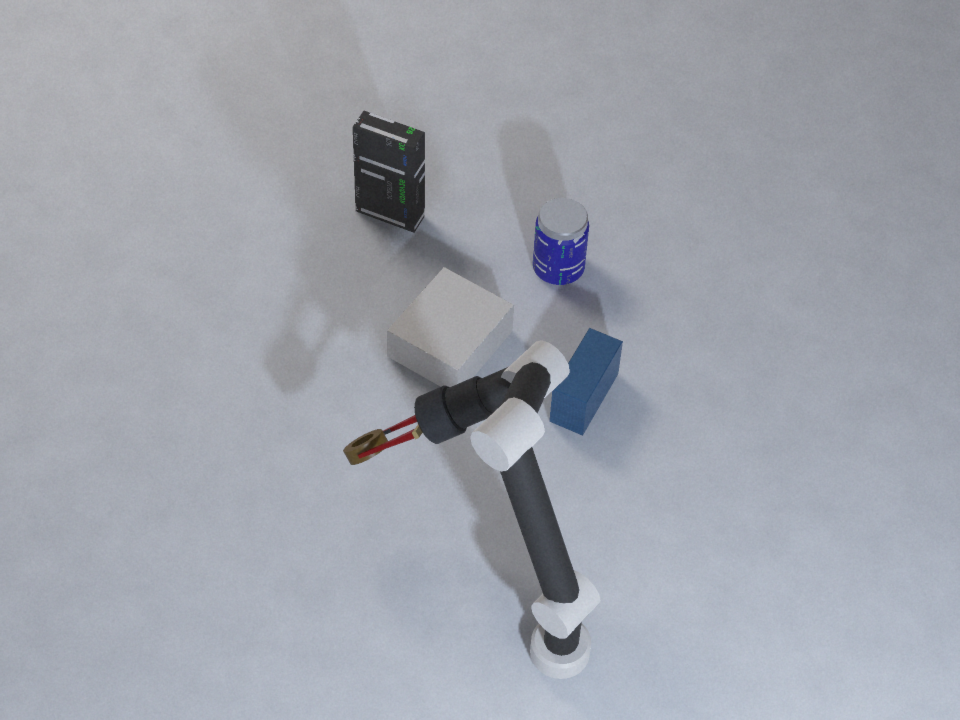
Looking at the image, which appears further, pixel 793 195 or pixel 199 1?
pixel 199 1

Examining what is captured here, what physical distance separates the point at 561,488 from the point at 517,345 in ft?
0.795

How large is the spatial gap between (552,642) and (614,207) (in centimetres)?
76.6

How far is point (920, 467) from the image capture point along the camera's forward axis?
8.713 feet

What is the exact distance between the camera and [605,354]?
265.8 centimetres

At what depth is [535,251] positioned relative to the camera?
2799 mm

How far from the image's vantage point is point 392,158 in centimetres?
276.9

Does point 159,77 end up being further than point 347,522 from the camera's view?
Yes

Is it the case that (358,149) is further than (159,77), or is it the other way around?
(159,77)

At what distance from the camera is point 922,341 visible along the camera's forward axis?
278.3 centimetres

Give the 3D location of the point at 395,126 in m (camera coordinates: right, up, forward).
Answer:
(-0.117, 0.325, 2.755)

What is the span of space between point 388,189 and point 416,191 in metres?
0.042

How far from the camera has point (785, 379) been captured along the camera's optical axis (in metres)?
2.737

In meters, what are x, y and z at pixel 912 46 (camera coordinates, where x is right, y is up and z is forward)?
(0.684, 0.496, 3.134)

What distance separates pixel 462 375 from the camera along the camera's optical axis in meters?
2.682

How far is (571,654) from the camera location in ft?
7.988

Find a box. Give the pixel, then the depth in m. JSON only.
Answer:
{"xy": [389, 171], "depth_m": 2.794}

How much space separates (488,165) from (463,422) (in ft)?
2.151
